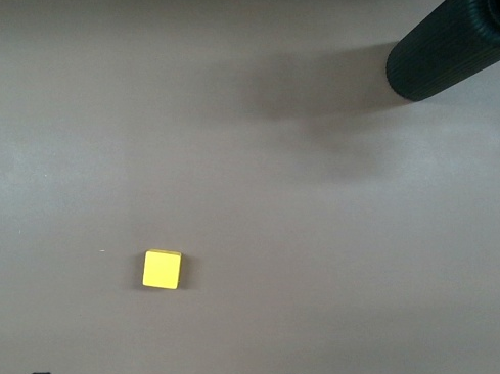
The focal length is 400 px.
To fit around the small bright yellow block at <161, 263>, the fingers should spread 1.9 in.
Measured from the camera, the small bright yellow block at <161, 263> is 22.2 in away.
